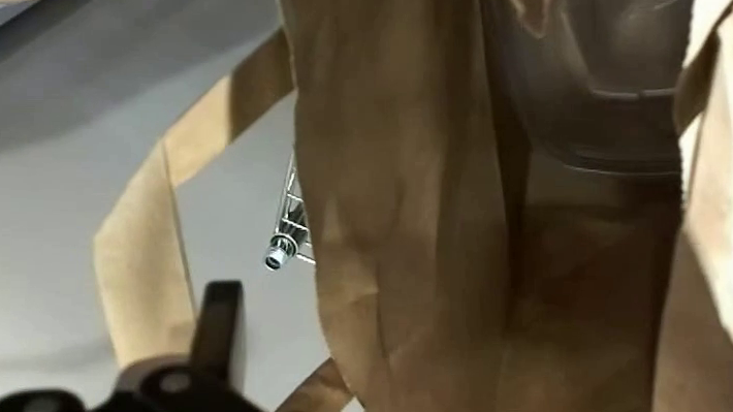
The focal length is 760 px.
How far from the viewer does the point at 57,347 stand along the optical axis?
68.2 cm

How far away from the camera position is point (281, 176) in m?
0.945

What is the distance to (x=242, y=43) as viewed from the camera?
3.615 feet

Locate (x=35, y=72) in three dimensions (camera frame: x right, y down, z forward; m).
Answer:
(-0.404, -0.163, 0.906)

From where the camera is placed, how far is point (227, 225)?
86.1 cm

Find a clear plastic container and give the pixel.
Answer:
(608, 102)

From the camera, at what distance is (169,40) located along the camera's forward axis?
1.046m

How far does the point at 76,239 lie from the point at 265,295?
207 millimetres

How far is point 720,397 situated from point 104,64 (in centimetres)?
94.3

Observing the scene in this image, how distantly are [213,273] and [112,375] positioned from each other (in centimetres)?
16.6

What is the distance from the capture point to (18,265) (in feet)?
2.367

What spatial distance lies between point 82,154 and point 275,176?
0.232 metres

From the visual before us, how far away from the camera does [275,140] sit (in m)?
0.985

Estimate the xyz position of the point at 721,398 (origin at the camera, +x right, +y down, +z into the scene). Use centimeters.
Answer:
(6.3, 3.4, 13.8)

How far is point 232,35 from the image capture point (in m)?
1.108

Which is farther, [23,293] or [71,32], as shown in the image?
[71,32]
